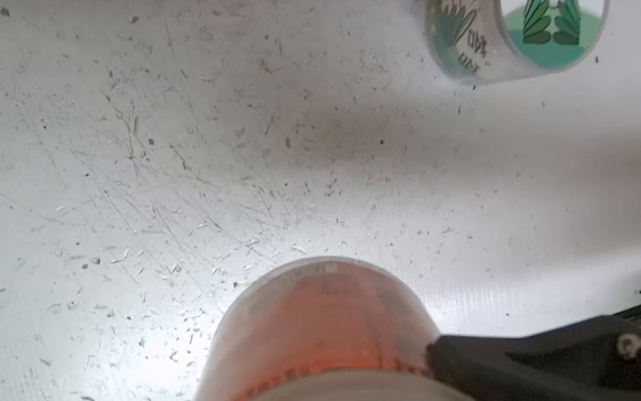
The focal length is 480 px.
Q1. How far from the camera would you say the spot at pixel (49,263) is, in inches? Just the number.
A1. 12.0

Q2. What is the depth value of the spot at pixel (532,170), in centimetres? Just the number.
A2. 38.5

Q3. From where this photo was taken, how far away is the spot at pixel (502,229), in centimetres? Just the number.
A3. 38.4

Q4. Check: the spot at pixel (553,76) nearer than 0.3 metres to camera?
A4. no

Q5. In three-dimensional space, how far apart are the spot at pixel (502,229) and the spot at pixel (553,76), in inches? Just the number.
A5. 4.7

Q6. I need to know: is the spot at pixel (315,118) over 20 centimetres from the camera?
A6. yes

